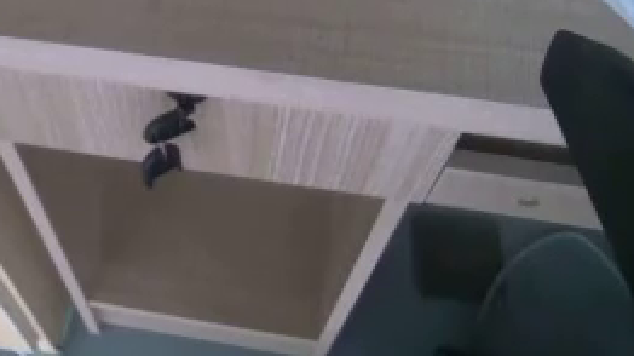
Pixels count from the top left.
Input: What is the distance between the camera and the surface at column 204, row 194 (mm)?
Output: 989
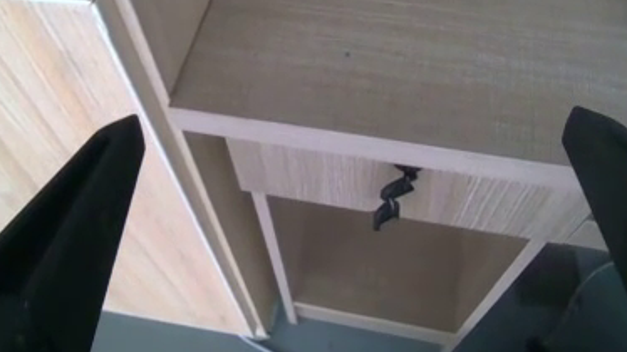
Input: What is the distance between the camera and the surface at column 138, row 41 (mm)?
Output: 336
